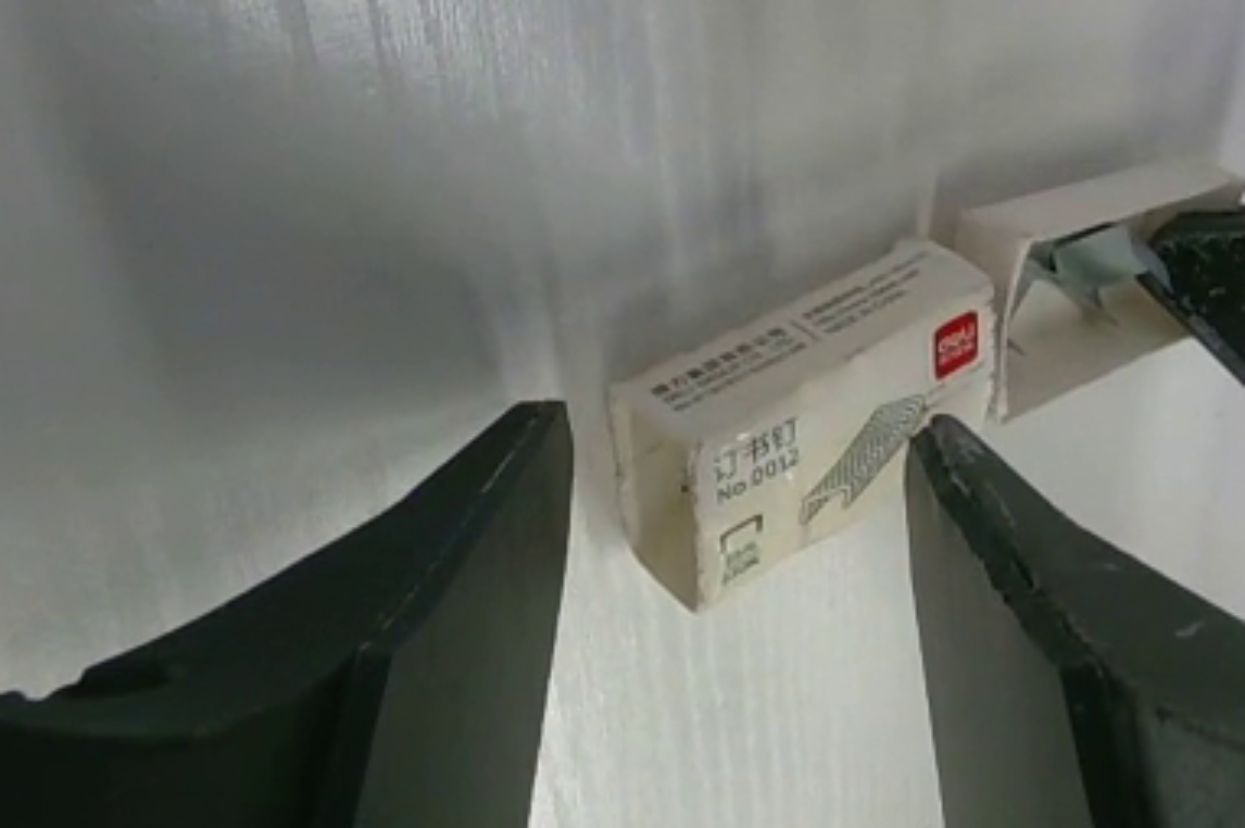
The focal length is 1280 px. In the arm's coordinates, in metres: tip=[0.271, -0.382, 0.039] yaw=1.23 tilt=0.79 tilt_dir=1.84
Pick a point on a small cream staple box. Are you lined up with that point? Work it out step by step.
Small cream staple box: at (761, 441)
Where the gripper would land if it went straight down: (696, 422)
Offset right in the picture ≈ 0.008 m
Offset up in the picture ≈ -0.005 m
Picture right, in the arm's axes = (cos(yaw), sin(yaw)) = (cos(1.23), sin(1.23)) = (0.334, 0.942)
Picture up, in the arm's axes = (-sin(yaw), cos(yaw)) = (-0.942, 0.334)
Move = offset right × picture right + offset up × picture up = 0.008 × (0.334, 0.942) + (-0.005) × (-0.942, 0.334) = (0.007, 0.006) m
Goal = tip + move = (0.271, -0.382) + (0.007, 0.006) = (0.278, -0.376) m
Length of the move = √(0.007² + 0.006²) = 0.009 m
Lined up (within 0.02 m)? 0.009 < 0.02, so yes
